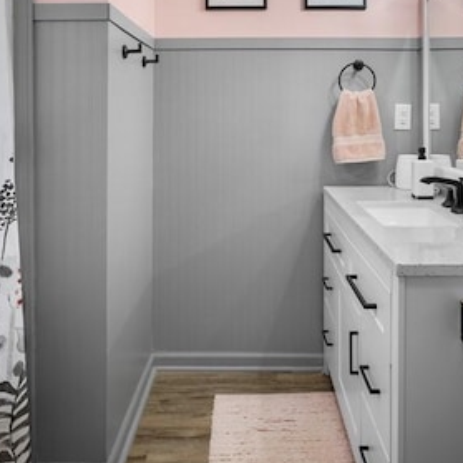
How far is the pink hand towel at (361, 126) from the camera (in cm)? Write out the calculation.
Edges: (358, 90), (358, 163)
Physical size ≈ 35.1 cm
Apparent size = 163 - 90 = 73 px
Focal length ≈ 530 px
Distance from the camera = focal length * physical size / apparent size = 530 * 35.1 / 73 = 254.8 cm
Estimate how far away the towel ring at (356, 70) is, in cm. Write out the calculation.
Edges: (337, 78), (376, 78)
Physical size ≈ 19.9 cm
Apparent size = 376 - 337 = 39 px
Distance from the camera = focal length * physical size / apparent size = 530 * 19.9 / 39 = 270.4 cm
